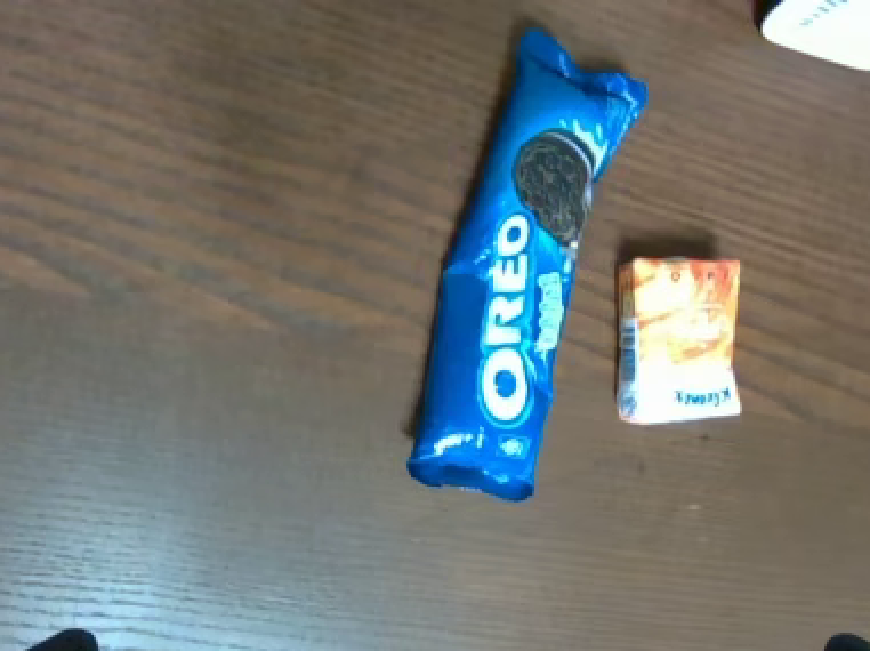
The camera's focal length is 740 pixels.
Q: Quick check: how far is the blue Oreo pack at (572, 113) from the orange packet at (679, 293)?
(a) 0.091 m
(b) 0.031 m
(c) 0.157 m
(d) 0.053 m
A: (a)
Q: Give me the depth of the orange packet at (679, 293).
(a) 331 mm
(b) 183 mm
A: (a)
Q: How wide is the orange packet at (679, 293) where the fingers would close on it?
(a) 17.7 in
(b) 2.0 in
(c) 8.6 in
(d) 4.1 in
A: (b)
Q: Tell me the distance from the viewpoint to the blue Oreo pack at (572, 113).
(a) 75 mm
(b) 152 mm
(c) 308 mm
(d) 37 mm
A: (c)
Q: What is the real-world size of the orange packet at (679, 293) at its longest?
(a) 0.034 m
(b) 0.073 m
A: (b)
